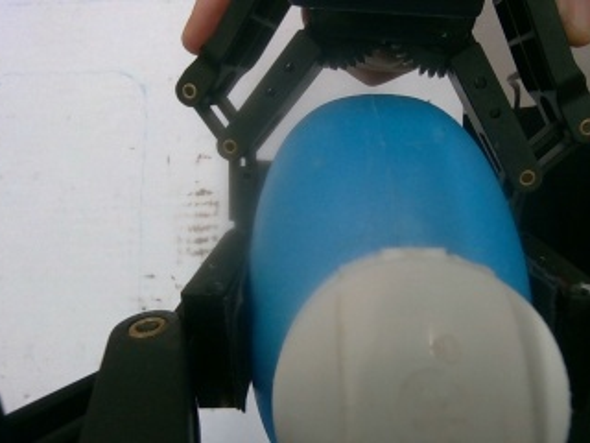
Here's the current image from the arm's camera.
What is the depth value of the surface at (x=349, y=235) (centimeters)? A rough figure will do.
I'd estimate 7 centimeters.
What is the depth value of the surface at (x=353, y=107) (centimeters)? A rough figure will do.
I'd estimate 9 centimeters.
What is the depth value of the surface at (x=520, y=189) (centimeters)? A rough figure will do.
I'd estimate 13 centimeters.
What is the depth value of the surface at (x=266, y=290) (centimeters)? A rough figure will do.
I'd estimate 8 centimeters.
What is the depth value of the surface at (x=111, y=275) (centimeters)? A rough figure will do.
I'd estimate 40 centimeters.
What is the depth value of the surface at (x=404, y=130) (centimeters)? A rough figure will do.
I'd estimate 8 centimeters.
